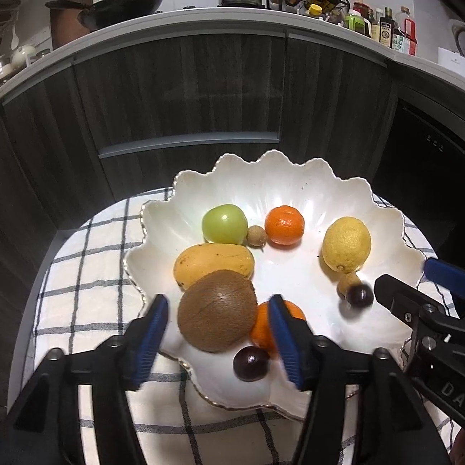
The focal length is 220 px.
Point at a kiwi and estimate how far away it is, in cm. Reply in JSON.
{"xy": [217, 309], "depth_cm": 13.9}
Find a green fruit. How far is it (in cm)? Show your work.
Pixel: (225, 225)
Edge pixels: (202, 221), (247, 225)
Apparent size = sqrt((247 - 202)**2 + (225 - 221)**2) = 45 px
Actual size ~ 4.7 cm
Distance = focal length * actual size / apparent size = 220 * 4.7 / 45 = 23.0 cm
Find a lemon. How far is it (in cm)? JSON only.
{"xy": [346, 244], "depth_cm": 18.6}
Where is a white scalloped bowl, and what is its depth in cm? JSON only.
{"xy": [259, 186], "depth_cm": 27.6}
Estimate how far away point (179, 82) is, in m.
0.472
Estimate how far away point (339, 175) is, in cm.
71.3
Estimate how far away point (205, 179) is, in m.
0.253
